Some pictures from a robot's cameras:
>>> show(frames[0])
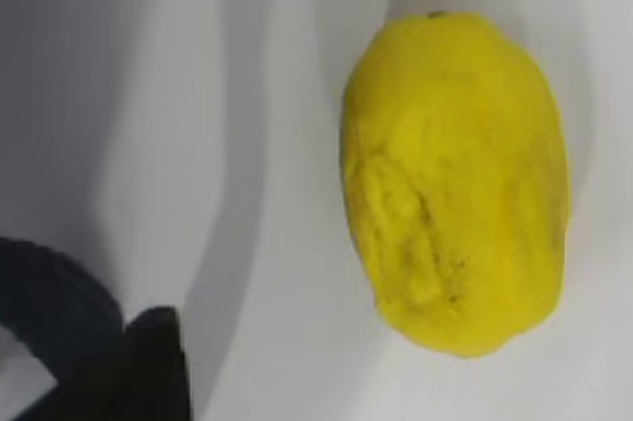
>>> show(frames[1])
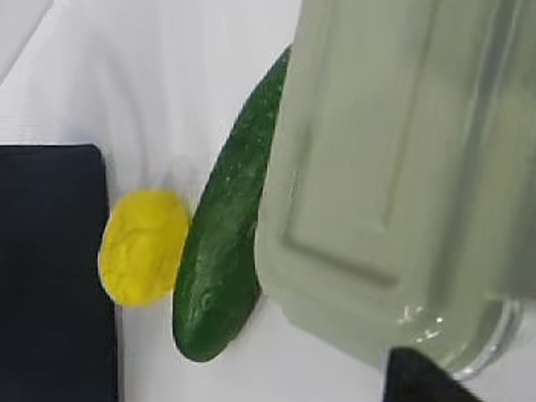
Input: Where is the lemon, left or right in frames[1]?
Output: left
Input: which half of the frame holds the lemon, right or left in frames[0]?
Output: right
